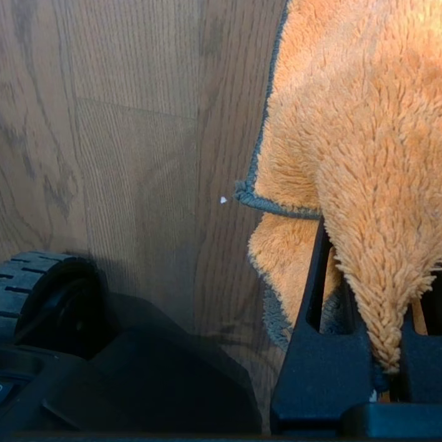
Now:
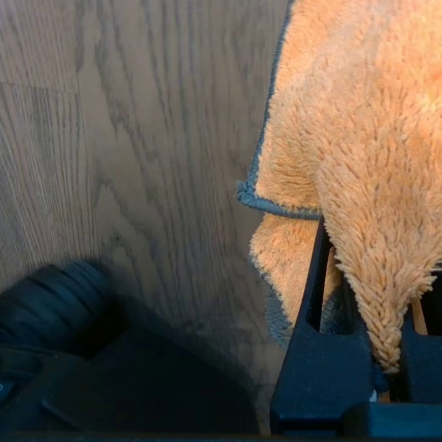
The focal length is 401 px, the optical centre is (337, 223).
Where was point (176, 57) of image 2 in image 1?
out of view
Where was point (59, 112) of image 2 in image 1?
out of view
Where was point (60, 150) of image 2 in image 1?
out of view
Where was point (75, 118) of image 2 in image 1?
out of view
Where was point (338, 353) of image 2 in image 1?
on the gripper
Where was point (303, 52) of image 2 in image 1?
moved
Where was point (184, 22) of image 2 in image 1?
out of view
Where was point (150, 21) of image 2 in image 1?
out of view
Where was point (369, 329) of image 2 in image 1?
on the gripper
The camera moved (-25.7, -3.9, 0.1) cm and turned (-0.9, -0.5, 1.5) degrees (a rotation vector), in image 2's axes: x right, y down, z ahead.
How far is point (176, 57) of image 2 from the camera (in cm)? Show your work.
Same point in image 1: out of view, so can't triangulate
Estimated depth ≈ 38.1 cm
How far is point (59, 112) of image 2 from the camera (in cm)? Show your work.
Same point in image 1: out of view, so can't triangulate
Estimated depth ≈ 41.3 cm
